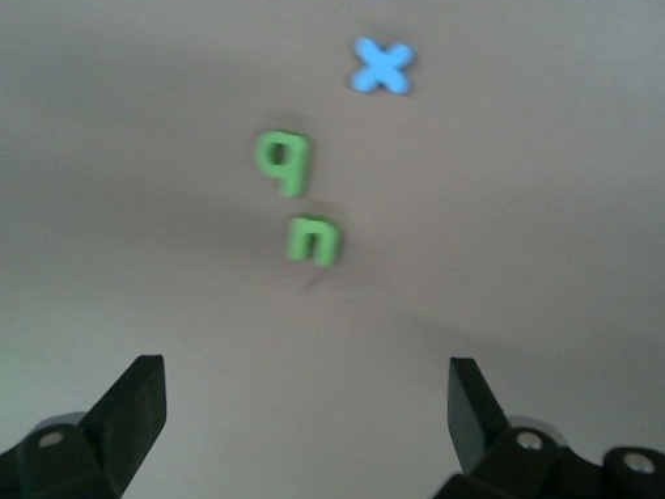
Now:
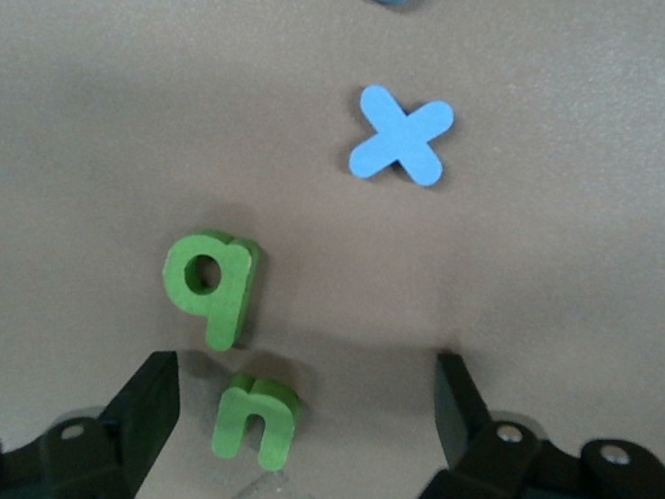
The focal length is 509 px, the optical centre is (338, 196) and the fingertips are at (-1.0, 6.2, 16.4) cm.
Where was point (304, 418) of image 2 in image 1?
[344, 236]
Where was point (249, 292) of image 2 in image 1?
[305, 163]
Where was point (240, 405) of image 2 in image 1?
[301, 227]
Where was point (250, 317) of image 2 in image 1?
[308, 178]
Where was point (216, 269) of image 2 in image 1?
[285, 150]
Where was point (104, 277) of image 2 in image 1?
[220, 160]
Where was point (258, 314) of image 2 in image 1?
[312, 176]
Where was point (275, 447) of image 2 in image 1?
[325, 251]
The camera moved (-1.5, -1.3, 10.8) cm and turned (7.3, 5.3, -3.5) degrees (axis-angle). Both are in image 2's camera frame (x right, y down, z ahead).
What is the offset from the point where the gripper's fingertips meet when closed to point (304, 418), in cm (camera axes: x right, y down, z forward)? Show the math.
Same point in image 1: (344, 236)
Lens distortion: small
Without the rotation = (344, 236) rotated by (-7.3, -5.3, 3.5) degrees = (292, 301)
Parallax in y = 301 - 418 = -117 px
Pixels from centre = 301 - 196 = 105 px
Depth = (focal length * move down - pixels from centre * move ahead) / parallax = (509 * (-1.3) - 105 * 10.8) / (-117) = (-661.7 - 1134) / (-117) = -1795.7 / (-117) = 15.3 cm
Right of the camera = (x - centre x) * depth / focal length = (304 - 338) * 15.3 / 509 = -1.0 cm
Down from the camera = (y - centre y) * depth / focal length = (418 - 196) * 15.3 / 509 = 6.7 cm
From the fingertips = (right, down, depth) - fingertips = (-1.0, 6.7, 15.3) - (-1.0, 6.2, 16.4) = (0.0, 0.5, -1.1) cm
Between the fingers? yes
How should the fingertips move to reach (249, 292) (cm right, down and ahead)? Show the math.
Same point in image 1: (305, 163)
Lens distortion: small
Without the rotation = (305, 163) rotated by (-7.3, -5.3, 3.5) degrees = (257, 225)
Parallax in y = 225 - 292 = -67 px
Pixels from centre = 225 - 196 = 29 px
Depth = (focal length * move down - pixels from centre * move ahead) / parallax = (509 * (-1.3) - 29 * 10.8) / (-67) = (-661.7 - 313.2) / (-67) = -974.9 / (-67) = 14.6 cm
Right of the camera = (x - centre x) * depth / focal length = (249 - 338) * 14.6 / 509 = -2.6 cm
Down from the camera = (y - centre y) * depth / focal length = (292 - 196) * 14.6 / 509 = 2.8 cm
From the fingertips = (right, down, depth) - fingertips = (-2.6, 2.8, 14.6) - (-1.0, 6.2, 16.4) = (-1.6, -3.4, -1.8) cm
Between the fingers? no
